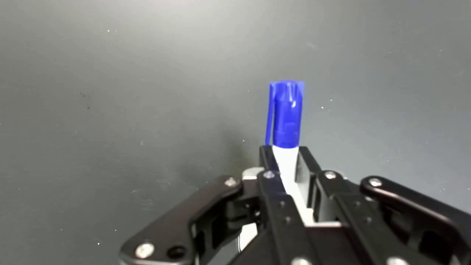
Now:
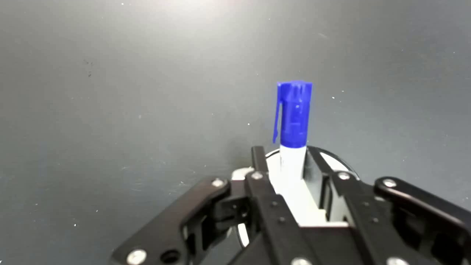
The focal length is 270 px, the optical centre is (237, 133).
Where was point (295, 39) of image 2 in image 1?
[284, 51]
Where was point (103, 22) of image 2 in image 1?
[92, 52]
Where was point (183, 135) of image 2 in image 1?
[184, 157]
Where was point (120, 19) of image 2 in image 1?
[109, 47]
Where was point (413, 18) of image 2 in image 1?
[403, 16]
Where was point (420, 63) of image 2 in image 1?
[409, 65]
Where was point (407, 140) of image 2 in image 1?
[393, 142]
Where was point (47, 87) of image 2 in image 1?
[50, 123]
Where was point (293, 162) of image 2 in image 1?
moved
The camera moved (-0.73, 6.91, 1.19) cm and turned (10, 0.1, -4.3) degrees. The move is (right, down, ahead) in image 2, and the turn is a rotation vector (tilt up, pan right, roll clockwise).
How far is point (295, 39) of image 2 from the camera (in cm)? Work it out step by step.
Match in image 1: (284, 51)
Lens distortion: small
Corrected for the turn = (284, 51) rotated by (-10, -0.1, 4.3) degrees = (286, 104)
Shift in y = 104 - 39 = 65 px
Pixels from centre = 104 - 133 = -29 px
Depth = (focal length · move down - pixels from centre · move ahead) / shift = (270 · 6.91 - (-29) · 1.19) / 65 = (1865.7 - (-34.51)) / 65 = 1900.21 / 65 = 29.2 cm
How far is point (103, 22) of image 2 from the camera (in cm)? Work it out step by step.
Match in image 1: (92, 52)
Lens distortion: small
Corrected for the turn = (92, 52) rotated by (-10, -0.1, 4.3) degrees = (102, 91)
Shift in y = 91 - 22 = 69 px
Pixels from centre = 91 - 133 = -42 px
Depth = (focal length · move down - pixels from centre · move ahead) / shift = (270 · 6.91 - (-42) · 1.19) / 69 = (1865.7 - (-49.98)) / 69 = 1915.68 / 69 = 27.8 cm
